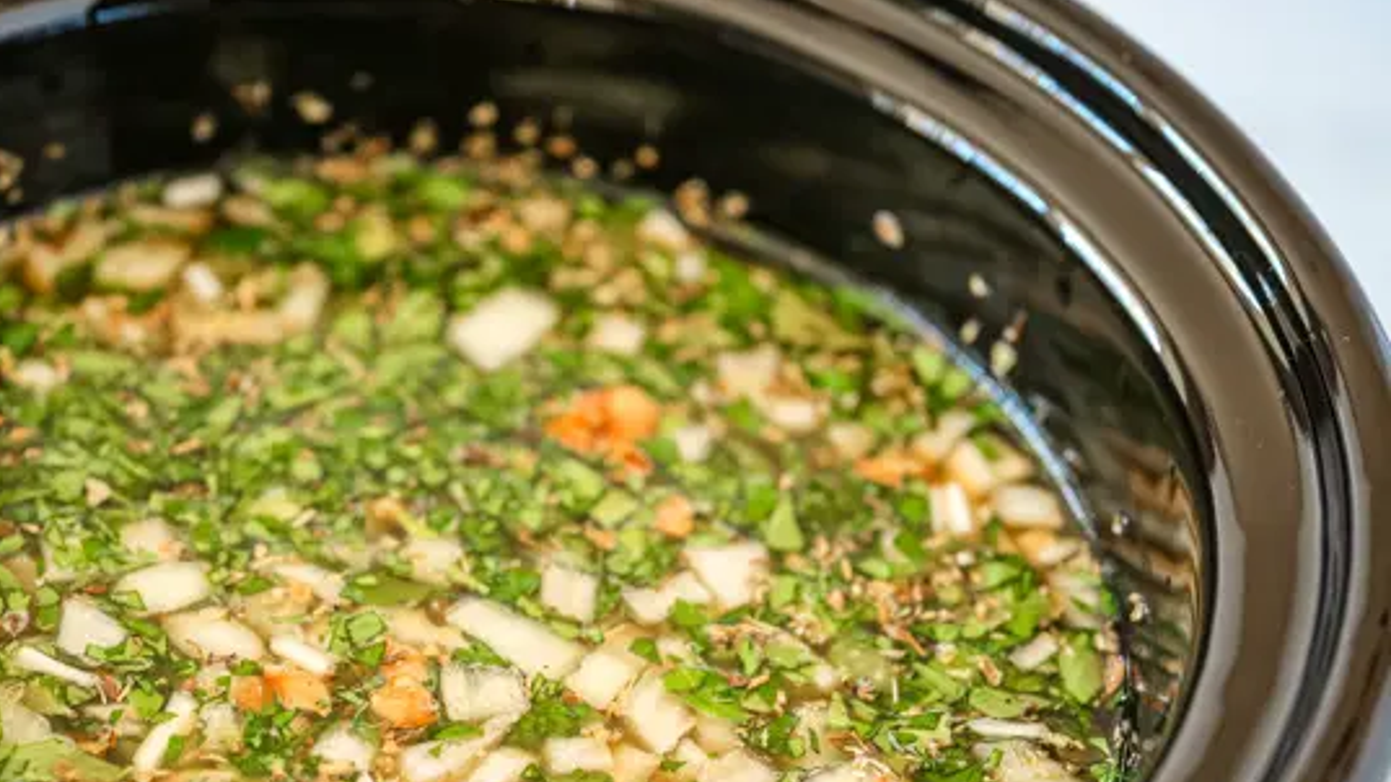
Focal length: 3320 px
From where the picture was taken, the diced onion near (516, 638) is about 50.1 centimetres away.
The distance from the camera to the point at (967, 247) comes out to 54.4 centimetres.
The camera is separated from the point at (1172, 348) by 49.4 centimetres.
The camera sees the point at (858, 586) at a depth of 51.7 centimetres.
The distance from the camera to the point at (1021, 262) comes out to 53.3 centimetres.
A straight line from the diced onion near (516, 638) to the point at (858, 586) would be 5.6 centimetres long.
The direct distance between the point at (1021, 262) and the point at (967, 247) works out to 1.4 centimetres.
